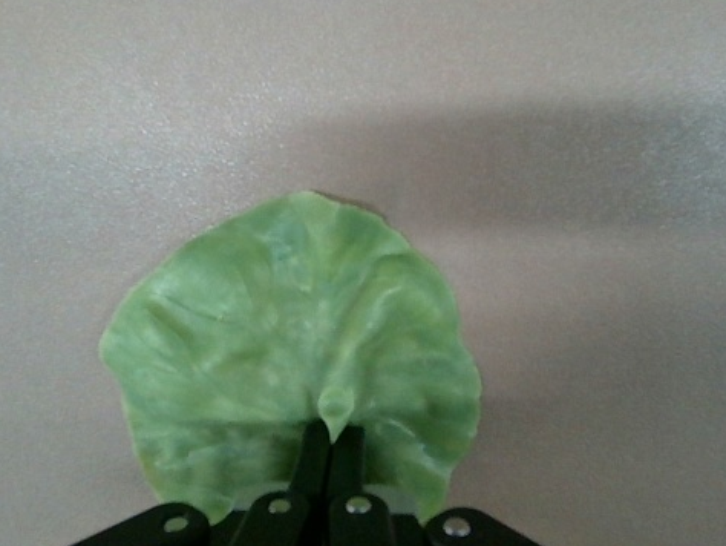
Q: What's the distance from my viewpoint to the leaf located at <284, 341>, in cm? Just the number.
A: 15.3
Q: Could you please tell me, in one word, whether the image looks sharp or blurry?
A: Blurry
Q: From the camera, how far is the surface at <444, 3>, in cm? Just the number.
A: 14.3
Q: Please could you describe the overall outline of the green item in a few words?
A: Roughly round with wavy edges
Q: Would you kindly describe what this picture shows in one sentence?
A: A black gripper is positioned at a green, lettuce-like leaf on a plain greyish-beige surface.
